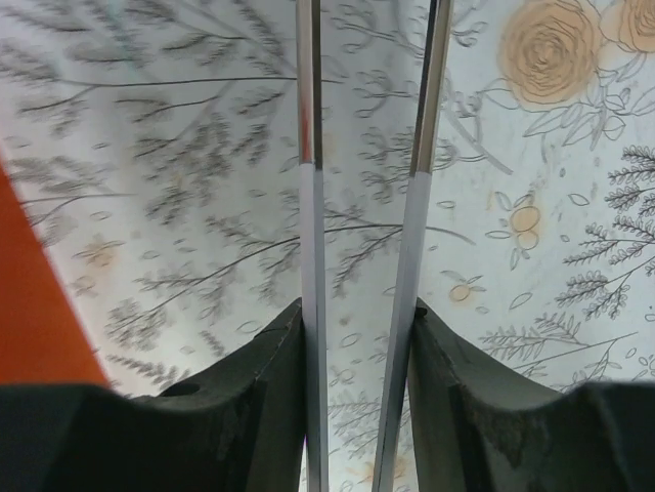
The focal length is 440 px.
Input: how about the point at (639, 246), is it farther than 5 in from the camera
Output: yes
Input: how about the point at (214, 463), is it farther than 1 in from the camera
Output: yes
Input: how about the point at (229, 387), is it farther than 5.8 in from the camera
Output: no
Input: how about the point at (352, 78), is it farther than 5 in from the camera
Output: yes
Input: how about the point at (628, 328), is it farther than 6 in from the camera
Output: yes
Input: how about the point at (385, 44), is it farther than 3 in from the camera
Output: yes
